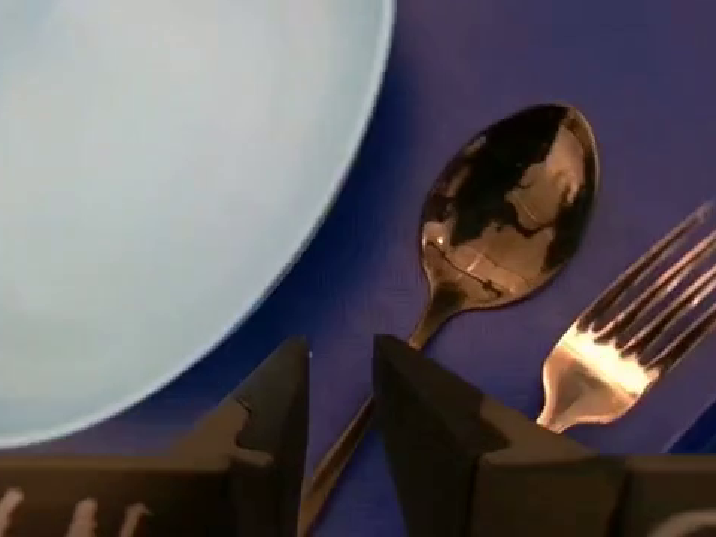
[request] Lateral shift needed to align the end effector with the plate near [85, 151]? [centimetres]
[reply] left: 9.7
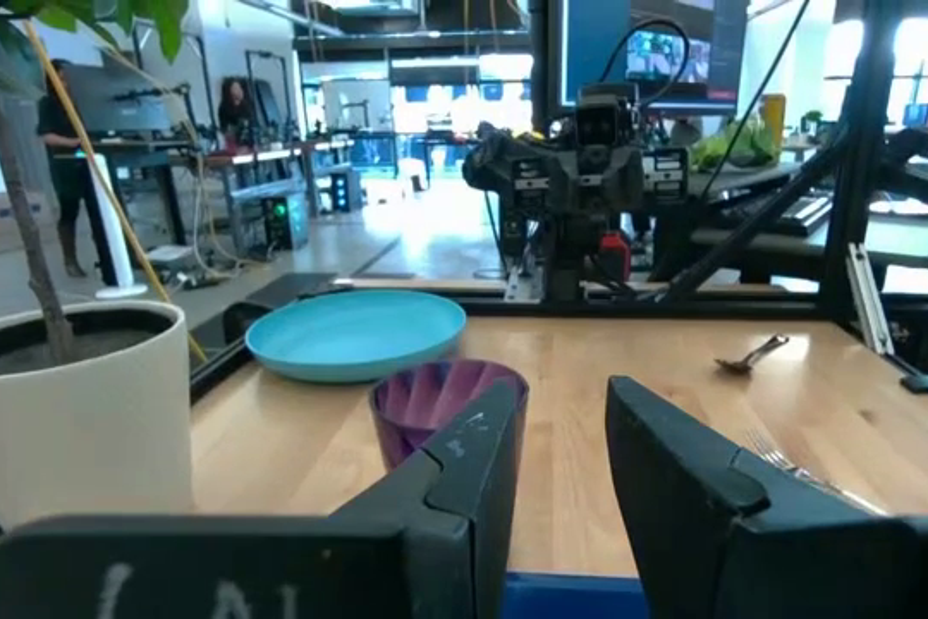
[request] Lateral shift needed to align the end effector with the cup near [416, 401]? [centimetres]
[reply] left: 6.5
